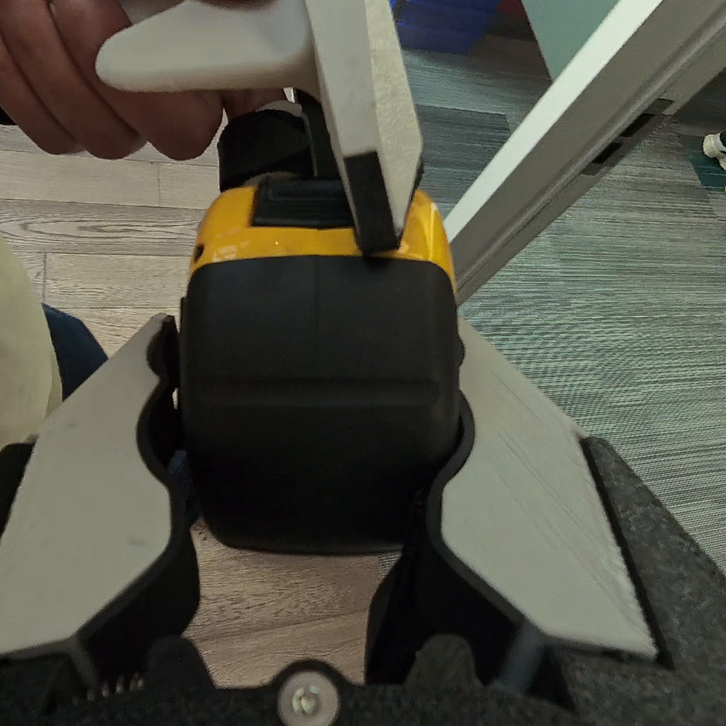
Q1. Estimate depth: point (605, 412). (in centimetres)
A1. 183

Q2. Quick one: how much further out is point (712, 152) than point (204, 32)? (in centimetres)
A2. 248

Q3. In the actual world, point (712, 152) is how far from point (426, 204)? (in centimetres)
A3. 310

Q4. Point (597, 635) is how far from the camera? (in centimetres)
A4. 6

